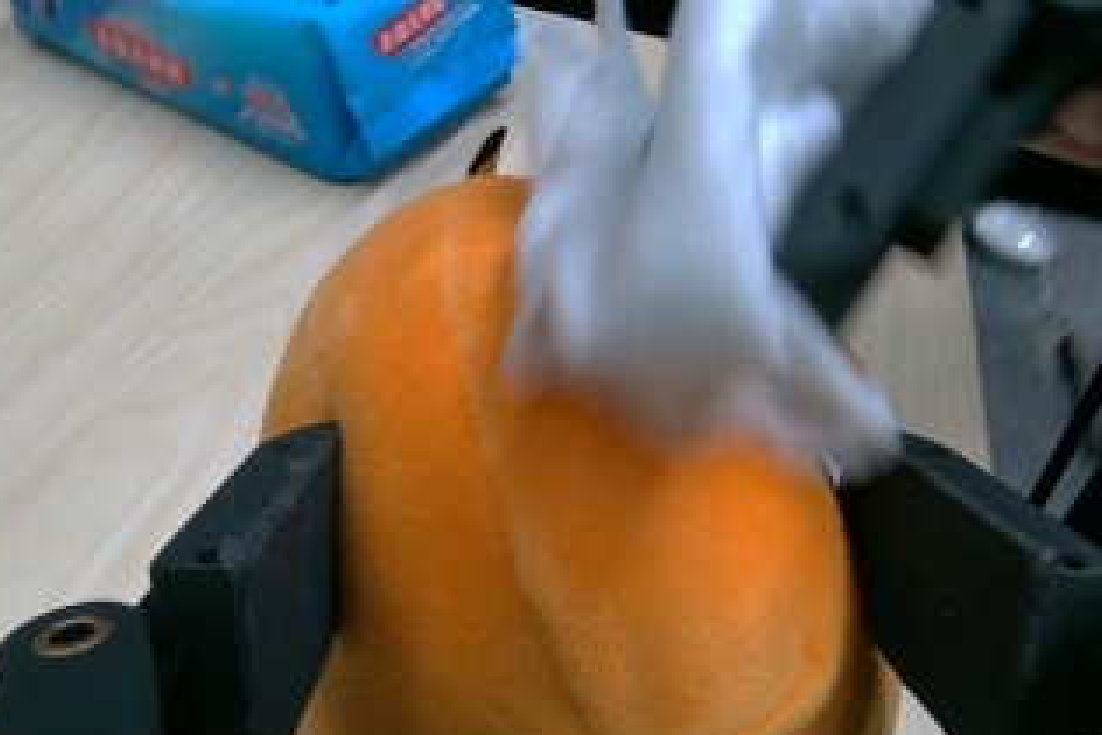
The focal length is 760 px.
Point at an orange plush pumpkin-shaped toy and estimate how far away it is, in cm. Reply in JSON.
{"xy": [606, 677], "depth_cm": 7.3}
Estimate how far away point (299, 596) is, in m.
0.076
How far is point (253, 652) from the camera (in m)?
0.067
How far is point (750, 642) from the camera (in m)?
0.074
